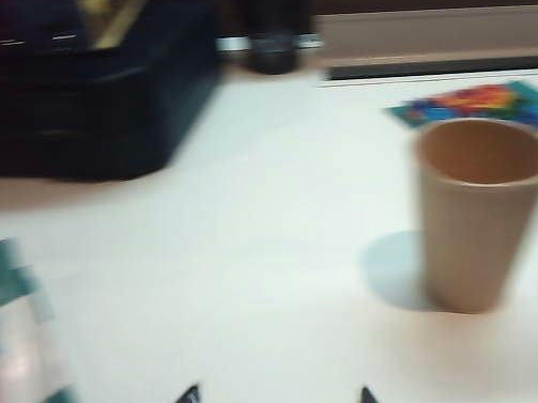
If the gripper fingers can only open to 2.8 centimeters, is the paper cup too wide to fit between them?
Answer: yes
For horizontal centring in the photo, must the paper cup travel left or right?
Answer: left
